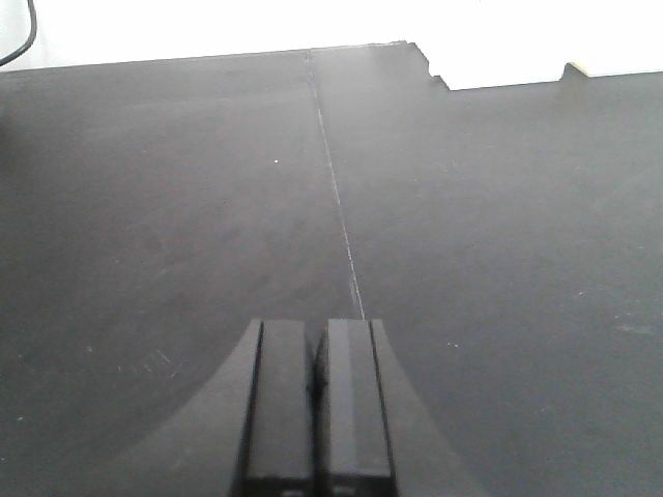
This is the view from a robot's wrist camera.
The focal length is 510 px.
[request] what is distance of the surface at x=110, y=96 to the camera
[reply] 0.637m
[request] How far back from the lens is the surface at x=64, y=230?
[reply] 0.403m
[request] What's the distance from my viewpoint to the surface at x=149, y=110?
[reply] 0.598m
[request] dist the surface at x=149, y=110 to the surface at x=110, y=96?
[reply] 0.077m
